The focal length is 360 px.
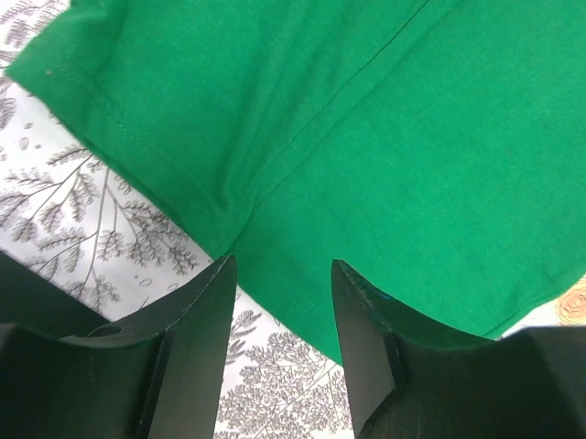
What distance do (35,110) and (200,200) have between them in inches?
3.44

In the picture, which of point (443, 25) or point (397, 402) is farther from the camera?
point (443, 25)

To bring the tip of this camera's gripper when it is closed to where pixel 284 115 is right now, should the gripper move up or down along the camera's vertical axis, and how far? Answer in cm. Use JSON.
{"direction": "up", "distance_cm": 6.9}

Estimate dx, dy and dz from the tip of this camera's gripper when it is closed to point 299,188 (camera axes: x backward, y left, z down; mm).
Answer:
(-40, -9, -36)

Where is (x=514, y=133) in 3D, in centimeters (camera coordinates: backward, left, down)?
(-19.0, -12.2, -4.8)

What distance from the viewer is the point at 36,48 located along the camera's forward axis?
0.14 m

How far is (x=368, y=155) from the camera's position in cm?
18.7

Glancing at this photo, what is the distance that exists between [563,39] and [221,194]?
186 millimetres

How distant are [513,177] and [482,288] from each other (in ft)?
0.23

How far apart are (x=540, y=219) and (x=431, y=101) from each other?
0.10 metres

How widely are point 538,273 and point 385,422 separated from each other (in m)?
0.20

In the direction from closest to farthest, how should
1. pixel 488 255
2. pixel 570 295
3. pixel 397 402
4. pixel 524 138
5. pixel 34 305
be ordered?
1. pixel 397 402
2. pixel 34 305
3. pixel 524 138
4. pixel 488 255
5. pixel 570 295

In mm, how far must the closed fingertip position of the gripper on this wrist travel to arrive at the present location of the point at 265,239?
50

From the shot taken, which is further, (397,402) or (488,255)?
(488,255)

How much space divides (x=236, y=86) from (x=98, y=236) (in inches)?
4.22

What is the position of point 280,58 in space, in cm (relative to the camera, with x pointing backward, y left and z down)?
(-16.4, 0.2, -7.5)

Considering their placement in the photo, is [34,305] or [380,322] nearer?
[380,322]

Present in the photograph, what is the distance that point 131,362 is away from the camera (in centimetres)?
5.2

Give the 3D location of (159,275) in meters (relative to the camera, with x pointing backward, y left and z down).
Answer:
(-0.201, 0.071, 0.030)

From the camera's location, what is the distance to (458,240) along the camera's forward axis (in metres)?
0.21

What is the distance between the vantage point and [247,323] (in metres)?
0.22

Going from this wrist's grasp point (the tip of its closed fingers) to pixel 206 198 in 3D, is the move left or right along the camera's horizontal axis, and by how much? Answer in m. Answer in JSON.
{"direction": "left", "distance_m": 0.038}

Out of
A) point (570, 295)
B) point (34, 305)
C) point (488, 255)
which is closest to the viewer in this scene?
point (34, 305)

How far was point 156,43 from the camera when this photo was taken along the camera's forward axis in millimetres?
159

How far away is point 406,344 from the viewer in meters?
0.06

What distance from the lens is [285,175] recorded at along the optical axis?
0.18 meters

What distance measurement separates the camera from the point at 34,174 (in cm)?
17.6
